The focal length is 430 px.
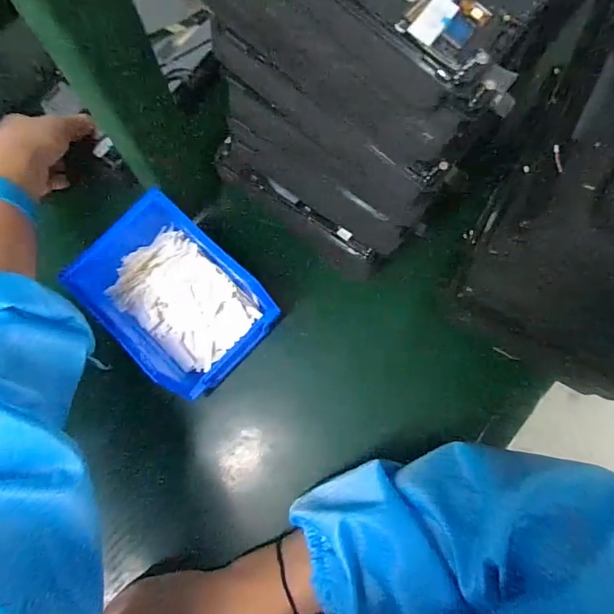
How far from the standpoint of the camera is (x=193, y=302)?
1.230ft

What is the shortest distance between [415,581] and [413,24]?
12.85 inches

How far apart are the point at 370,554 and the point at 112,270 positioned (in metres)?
0.305

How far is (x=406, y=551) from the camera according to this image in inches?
11.76

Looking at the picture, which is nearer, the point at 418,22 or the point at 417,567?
the point at 418,22

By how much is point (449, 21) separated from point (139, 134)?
354 millimetres

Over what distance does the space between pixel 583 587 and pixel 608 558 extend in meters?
0.023

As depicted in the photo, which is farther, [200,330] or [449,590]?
[200,330]

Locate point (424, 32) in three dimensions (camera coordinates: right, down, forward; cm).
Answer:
(4.5, -10.5, 16.4)

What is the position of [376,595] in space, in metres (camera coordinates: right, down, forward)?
(0.049, 0.202, 0.300)

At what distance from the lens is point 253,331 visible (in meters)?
0.363

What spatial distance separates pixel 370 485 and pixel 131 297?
252 millimetres

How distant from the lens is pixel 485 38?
0.167 meters

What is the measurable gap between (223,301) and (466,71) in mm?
264

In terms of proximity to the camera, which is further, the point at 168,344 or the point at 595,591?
the point at 168,344

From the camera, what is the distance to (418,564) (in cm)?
29.6

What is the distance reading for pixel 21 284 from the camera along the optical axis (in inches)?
10.50

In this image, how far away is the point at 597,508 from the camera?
0.265 metres

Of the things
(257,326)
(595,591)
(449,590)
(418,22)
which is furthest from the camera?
(257,326)

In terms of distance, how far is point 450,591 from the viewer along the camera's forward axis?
0.940 ft

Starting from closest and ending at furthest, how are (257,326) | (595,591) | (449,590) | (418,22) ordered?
(418,22) → (595,591) → (449,590) → (257,326)

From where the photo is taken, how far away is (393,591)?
29.9 cm

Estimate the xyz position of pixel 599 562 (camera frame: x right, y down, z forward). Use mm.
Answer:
(174, 152, 255)
